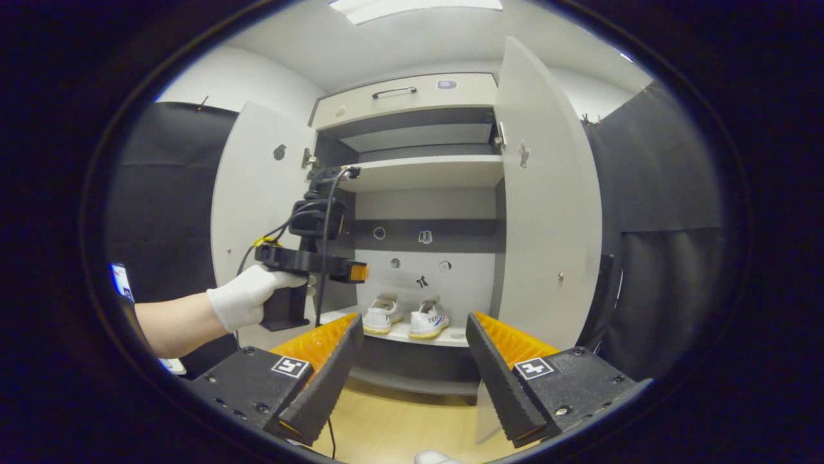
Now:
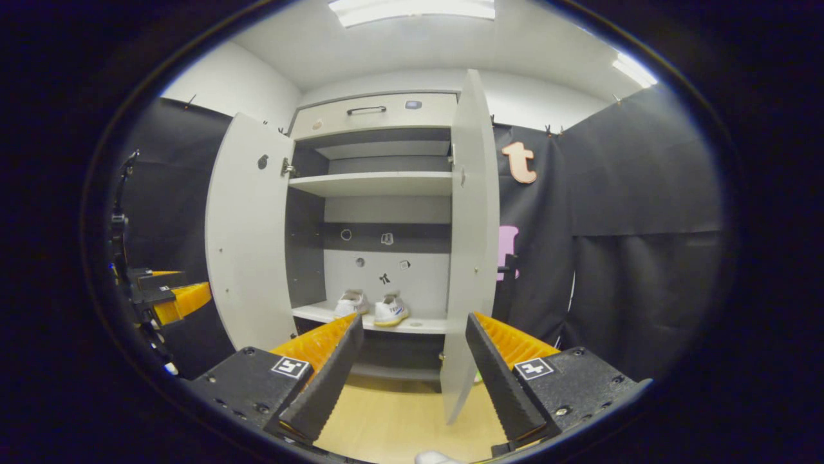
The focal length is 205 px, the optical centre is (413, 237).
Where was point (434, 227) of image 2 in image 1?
[478, 223]
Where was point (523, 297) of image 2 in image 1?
hidden
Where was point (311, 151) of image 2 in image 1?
[336, 142]
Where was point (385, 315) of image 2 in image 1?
[422, 326]
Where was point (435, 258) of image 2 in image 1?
[480, 259]
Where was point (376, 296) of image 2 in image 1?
[413, 303]
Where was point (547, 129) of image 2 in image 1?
[585, 118]
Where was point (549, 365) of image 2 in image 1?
on the gripper
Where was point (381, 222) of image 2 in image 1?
[418, 218]
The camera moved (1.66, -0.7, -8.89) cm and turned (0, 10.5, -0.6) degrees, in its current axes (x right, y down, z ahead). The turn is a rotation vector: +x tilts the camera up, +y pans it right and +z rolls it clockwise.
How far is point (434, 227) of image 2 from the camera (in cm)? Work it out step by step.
Same point in image 1: (478, 223)
Lens distortion: small
Without the rotation = (478, 223) rotated by (0, -10.5, 0.6) degrees = (439, 224)
Shift in x = 439 - 434 = 5 px, too small to triangulate
Depth: about 75.4 cm
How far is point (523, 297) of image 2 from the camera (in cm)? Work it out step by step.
Same point in image 1: hidden, so can't triangulate
Depth: about 94.9 cm
